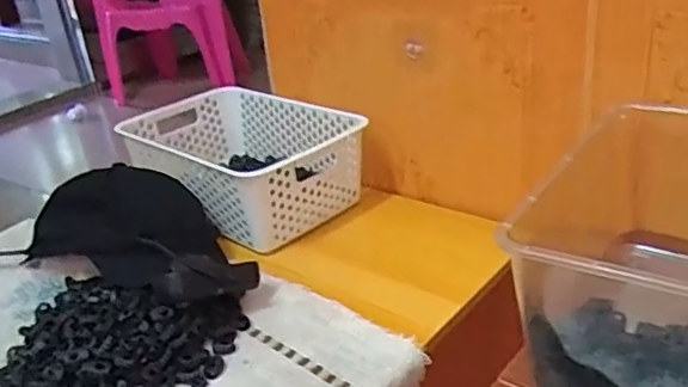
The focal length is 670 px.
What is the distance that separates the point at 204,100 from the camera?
0.961 meters

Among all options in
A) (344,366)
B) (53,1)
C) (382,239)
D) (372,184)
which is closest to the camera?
(344,366)

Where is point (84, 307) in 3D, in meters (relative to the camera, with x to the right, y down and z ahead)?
(-0.248, 0.109, 0.637)

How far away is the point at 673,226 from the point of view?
2.240 feet

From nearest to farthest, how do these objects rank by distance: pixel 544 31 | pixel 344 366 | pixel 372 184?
pixel 344 366 → pixel 544 31 → pixel 372 184

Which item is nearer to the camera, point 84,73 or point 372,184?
point 372,184

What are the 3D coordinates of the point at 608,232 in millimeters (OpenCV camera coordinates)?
(283, 42, 714)

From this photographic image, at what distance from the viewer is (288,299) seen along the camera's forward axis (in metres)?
0.694

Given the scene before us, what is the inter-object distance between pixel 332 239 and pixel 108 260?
0.252 metres

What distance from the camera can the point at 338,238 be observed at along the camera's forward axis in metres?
0.776

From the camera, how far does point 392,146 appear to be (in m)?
0.858

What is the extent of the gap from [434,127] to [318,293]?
26.6 centimetres

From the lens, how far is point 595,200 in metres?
0.707

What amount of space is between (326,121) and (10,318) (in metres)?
0.436

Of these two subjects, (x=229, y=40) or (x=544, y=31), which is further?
(x=229, y=40)

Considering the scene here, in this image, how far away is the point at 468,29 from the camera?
722 millimetres

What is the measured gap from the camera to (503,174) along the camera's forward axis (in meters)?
0.761

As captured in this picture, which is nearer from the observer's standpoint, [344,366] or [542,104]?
[344,366]

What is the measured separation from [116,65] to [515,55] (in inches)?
87.97

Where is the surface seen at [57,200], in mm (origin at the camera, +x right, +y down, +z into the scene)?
(-330, 8, 771)

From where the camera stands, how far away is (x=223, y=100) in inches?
38.58

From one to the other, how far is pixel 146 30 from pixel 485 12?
2.259 meters

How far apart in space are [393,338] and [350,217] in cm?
23.5
